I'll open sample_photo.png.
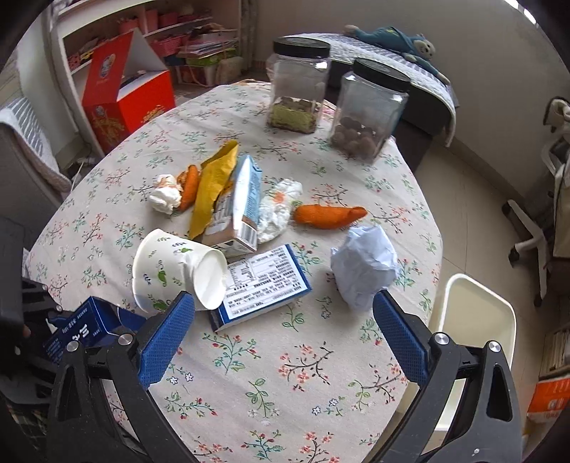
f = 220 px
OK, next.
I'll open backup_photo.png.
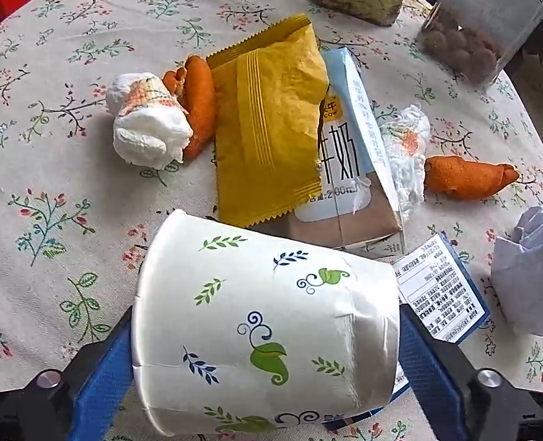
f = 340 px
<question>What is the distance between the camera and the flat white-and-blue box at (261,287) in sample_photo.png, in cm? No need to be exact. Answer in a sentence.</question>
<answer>It's about 20 centimetres away.</answer>
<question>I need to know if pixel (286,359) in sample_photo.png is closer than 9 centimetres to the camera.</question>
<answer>No</answer>
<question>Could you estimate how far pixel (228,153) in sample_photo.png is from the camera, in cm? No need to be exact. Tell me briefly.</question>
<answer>26 centimetres.</answer>
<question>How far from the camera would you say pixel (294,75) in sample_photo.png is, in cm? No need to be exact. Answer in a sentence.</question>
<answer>It's about 27 centimetres away.</answer>
